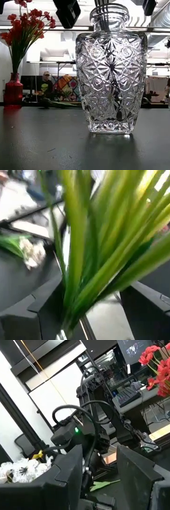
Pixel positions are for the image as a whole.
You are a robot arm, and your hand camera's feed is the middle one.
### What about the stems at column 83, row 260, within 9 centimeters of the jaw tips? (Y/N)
Y

